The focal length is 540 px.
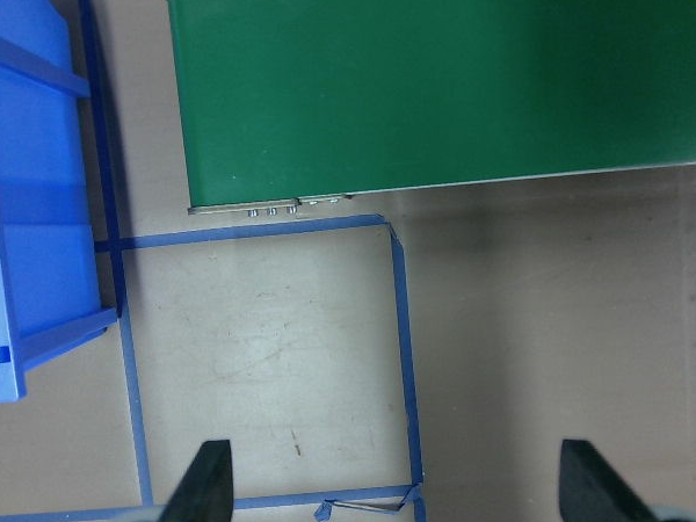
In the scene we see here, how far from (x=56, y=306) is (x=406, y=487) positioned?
1.052ft

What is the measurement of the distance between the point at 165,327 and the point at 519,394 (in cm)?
31.0

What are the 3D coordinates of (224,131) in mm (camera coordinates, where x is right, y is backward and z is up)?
(-87, -381, 92)

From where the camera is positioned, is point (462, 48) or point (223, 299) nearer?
point (462, 48)

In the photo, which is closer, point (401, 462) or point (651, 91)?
point (651, 91)

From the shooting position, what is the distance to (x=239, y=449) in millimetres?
474

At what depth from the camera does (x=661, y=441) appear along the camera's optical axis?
45.9cm

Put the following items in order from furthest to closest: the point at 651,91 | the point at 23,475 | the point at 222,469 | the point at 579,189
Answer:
the point at 23,475, the point at 579,189, the point at 651,91, the point at 222,469

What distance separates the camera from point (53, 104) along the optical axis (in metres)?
0.414

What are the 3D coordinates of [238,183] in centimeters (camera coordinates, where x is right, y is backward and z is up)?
(-7.8, -38.3, 5.5)

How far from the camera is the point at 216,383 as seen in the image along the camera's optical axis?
47.0 cm

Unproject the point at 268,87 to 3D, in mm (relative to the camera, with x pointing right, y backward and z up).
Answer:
(-56, -377, 122)

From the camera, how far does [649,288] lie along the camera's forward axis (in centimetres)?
44.7

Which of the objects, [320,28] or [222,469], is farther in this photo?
[320,28]

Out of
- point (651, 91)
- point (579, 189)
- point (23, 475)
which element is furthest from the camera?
point (23, 475)

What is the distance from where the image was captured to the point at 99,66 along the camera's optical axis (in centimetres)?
44.9

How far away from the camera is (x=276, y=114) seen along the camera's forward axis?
14.91 inches

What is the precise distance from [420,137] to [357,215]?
9.9 cm

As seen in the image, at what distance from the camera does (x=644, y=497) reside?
1.522ft

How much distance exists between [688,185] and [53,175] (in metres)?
0.506

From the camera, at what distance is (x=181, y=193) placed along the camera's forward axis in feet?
1.496

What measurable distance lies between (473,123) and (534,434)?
27.2 cm

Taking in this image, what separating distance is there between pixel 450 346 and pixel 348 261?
114 millimetres
